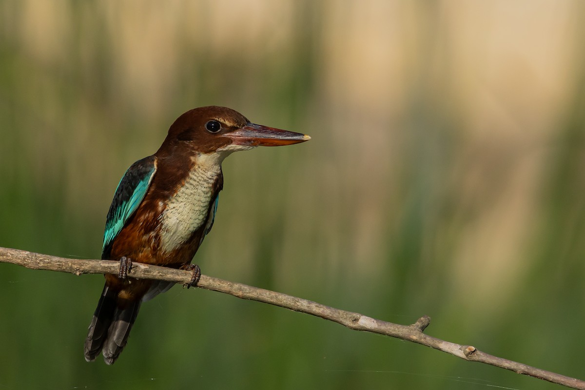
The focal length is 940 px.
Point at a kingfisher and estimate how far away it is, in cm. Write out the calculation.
Location: (167, 213)
Edge pixels: (85, 358), (231, 109)
Size in pixels = √((231 - 85)² + (358 - 109)²) = 289 px
Actual size ≈ 20.0 cm
Depth = focal length × actual size / size in pixels = 940 × 20.0 / 289 = 65.1 cm
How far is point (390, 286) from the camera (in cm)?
78.5
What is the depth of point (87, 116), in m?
0.82
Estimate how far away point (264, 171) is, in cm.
79.1
